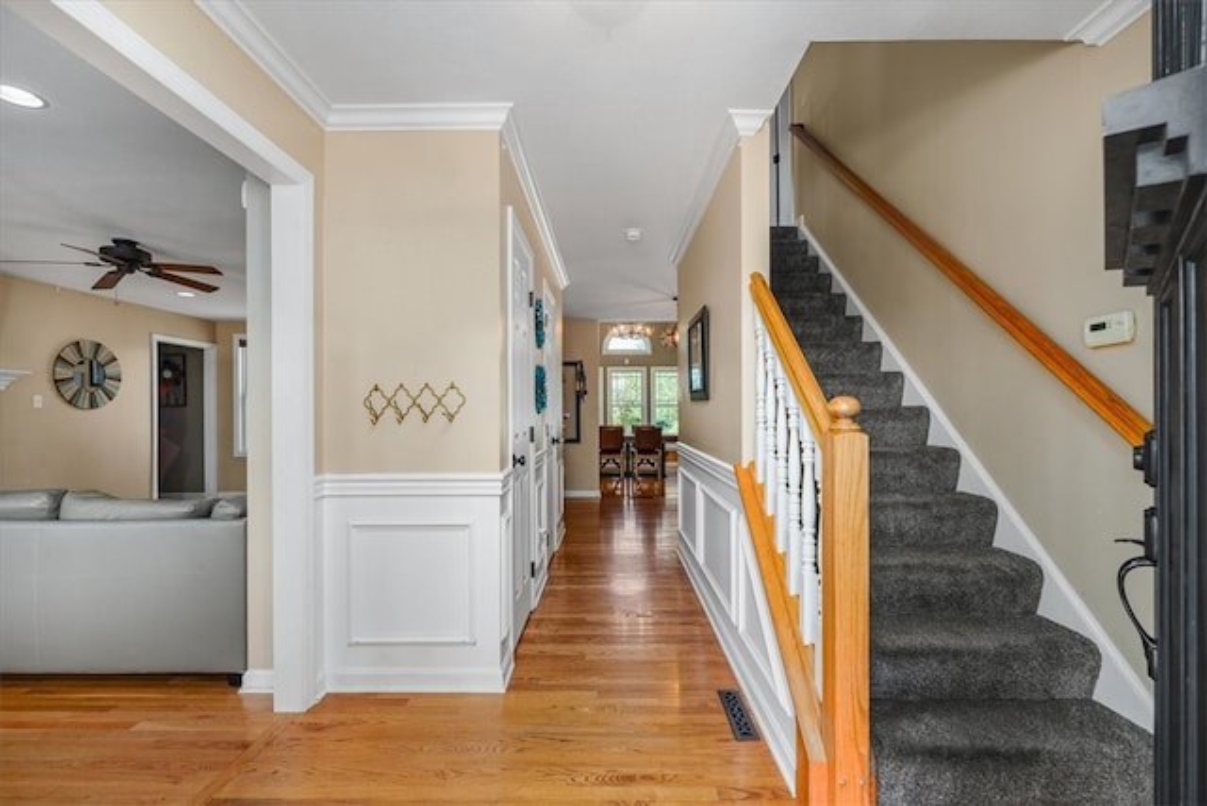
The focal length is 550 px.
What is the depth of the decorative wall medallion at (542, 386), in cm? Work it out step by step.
Edges: (540, 363), (540, 414)
Actual size ≈ 34.7 cm
Size in pixels = 414 - 363 = 51 px
Depth = focal length · actual size / size in pixels = 550 · 34.7 / 51 = 374.2 cm
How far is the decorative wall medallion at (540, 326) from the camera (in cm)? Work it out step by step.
Edges: (539, 298), (540, 349)
Actual size ≈ 34.4 cm
Size in pixels = √((540 - 539)² + (349 - 298)²) = 51 px
Depth = focal length · actual size / size in pixels = 550 · 34.4 / 51 = 371.0 cm
